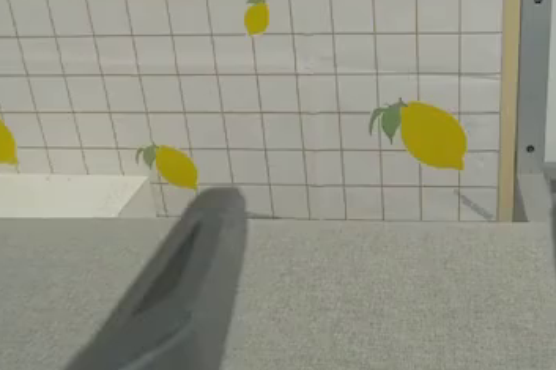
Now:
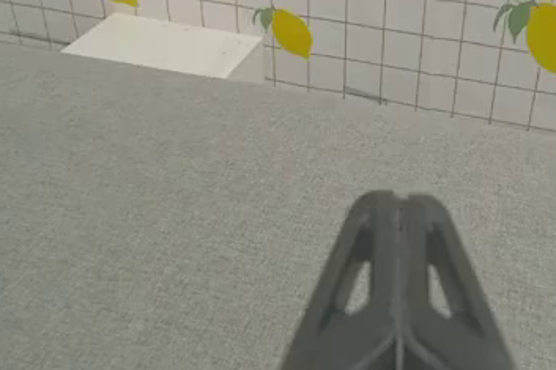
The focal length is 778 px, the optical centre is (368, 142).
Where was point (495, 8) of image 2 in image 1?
[367, 114]
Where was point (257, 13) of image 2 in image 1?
[140, 153]
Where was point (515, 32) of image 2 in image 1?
[390, 133]
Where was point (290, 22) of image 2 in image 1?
[173, 157]
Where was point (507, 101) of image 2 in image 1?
[396, 201]
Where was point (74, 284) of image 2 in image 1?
out of view
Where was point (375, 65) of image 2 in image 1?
[263, 186]
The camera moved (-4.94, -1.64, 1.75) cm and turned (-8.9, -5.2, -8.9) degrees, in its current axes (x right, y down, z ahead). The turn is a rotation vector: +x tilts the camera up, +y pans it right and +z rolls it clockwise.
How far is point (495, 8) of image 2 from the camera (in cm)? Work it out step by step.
Match in image 1: (367, 114)
Lens distortion: small
With the camera's turn undone = (367, 114) rotated by (8.9, 5.2, 8.9) degrees = (452, -3)
Disparity in x = 452 - 495 = -43 px
Pixels from centre = 452 - 368 = 84 px
Depth = (focal length · move right - pixels from centre · move ahead) / disparity = (778 · (-4.94) - 84 · 1.75) / (-43) = (-3843.32 - 147) / (-43) = -3990.32 / (-43) = 92.8 cm
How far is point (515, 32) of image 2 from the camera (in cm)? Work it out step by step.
Match in image 1: (390, 133)
Lens distortion: small
With the camera's turn undone = (390, 133) rotated by (8.9, 5.2, 8.9) degrees = (472, 20)
Disparity in x = 472 - 515 = -43 px
Pixels from centre = 472 - 368 = 104 px
Depth = (focal length · move right - pixels from centre · move ahead) / disparity = (778 · (-4.94) - 104 · 1.75) / (-43) = (-3843.32 - 182) / (-43) = -4025.32 / (-43) = 93.6 cm
